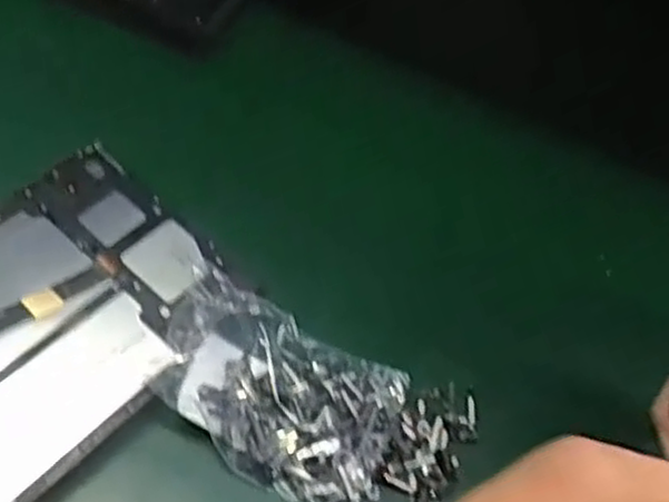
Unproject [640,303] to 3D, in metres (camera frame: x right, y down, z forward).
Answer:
(0.194, 0.037, 0.568)

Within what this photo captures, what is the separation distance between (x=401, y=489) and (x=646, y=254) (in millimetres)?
241

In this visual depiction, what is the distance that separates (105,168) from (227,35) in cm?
17.4

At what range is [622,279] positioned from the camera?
576 millimetres

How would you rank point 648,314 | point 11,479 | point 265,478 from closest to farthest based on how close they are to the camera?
1. point 11,479
2. point 265,478
3. point 648,314

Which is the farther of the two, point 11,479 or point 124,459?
point 124,459

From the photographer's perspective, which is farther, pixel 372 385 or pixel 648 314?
pixel 648 314

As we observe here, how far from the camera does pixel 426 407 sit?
0.471 metres

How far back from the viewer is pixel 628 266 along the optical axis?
57.2 centimetres

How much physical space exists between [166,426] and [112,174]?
0.161 meters

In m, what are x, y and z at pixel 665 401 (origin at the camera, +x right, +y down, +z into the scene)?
(0.146, 0.069, 0.390)

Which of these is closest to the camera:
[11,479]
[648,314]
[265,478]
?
[11,479]

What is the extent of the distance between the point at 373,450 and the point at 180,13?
0.339m

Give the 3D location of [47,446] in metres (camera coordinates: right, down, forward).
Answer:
(-0.145, 0.099, 0.387)

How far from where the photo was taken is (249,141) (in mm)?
617

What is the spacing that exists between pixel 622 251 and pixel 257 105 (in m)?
0.266

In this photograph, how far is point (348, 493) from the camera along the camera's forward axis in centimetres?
42.2

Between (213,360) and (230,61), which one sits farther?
(230,61)

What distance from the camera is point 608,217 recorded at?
0.585m

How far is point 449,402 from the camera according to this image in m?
0.468

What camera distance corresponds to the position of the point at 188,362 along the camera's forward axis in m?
0.425

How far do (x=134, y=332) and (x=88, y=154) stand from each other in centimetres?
12.9

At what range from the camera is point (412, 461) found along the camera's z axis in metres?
0.445
